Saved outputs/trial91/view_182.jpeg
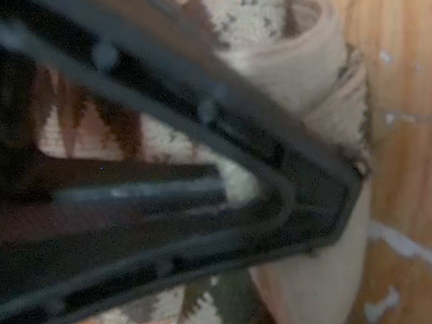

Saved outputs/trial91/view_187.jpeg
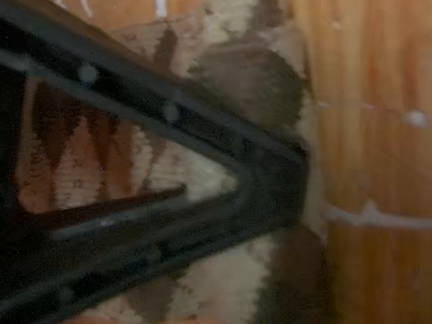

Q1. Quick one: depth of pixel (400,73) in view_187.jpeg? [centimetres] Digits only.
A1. 8.5

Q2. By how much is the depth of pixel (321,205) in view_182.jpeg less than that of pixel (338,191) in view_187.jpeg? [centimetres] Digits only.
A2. 2.8

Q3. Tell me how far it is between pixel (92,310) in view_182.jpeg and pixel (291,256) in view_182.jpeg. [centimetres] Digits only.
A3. 3.1

